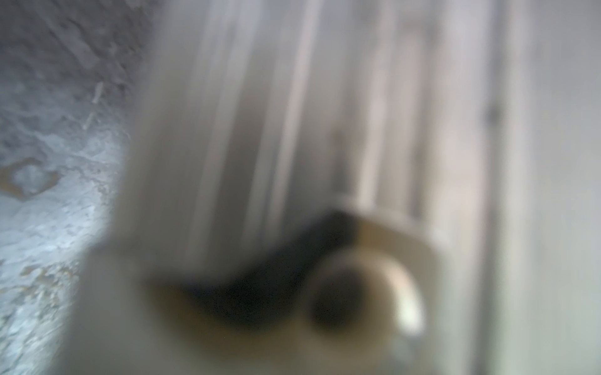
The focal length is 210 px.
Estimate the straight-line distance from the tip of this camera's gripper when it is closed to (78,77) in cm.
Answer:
11.2

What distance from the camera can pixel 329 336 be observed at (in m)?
0.083

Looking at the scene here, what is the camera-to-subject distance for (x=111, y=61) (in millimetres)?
71

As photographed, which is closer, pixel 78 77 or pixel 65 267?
pixel 78 77

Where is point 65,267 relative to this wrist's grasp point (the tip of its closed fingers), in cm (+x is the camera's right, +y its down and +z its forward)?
(-10.2, -1.9, -0.2)

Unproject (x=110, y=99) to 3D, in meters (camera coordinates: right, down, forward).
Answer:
(-0.067, -0.032, 0.077)

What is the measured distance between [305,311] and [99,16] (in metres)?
0.120

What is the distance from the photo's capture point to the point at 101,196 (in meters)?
0.093

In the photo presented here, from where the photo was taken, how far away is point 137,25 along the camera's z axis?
0.073m

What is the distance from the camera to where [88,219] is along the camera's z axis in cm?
9.3

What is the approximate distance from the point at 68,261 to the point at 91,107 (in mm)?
67

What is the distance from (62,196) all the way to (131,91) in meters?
0.045

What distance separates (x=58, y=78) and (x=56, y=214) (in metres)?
0.049

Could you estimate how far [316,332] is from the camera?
8.0 centimetres

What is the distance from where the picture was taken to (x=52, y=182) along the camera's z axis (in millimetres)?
73

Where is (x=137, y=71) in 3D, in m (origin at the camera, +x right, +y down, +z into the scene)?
(-0.060, -0.043, 0.080)

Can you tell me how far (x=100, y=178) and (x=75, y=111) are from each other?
1.18 inches

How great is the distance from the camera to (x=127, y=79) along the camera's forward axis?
78 mm

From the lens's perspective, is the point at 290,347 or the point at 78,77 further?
the point at 290,347

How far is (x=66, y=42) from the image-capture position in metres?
0.059

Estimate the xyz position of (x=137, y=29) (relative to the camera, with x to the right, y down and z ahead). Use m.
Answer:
(-0.055, -0.053, 0.073)
